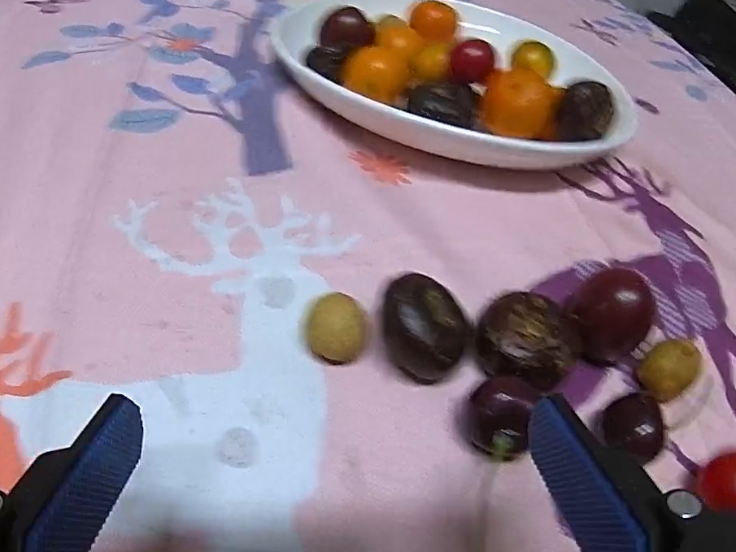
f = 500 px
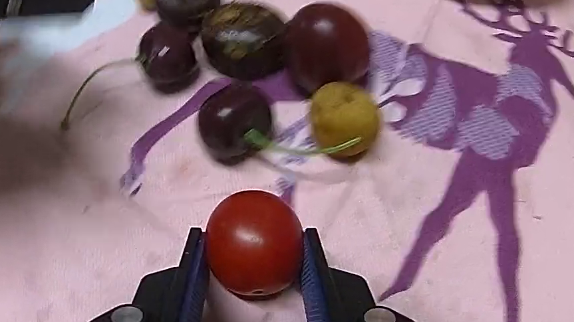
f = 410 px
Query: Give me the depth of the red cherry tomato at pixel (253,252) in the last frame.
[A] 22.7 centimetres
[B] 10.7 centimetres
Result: B
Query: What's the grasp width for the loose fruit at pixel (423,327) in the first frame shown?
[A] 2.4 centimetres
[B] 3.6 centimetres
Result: B
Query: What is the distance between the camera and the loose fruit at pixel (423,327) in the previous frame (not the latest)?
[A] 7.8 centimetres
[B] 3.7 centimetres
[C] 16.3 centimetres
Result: C
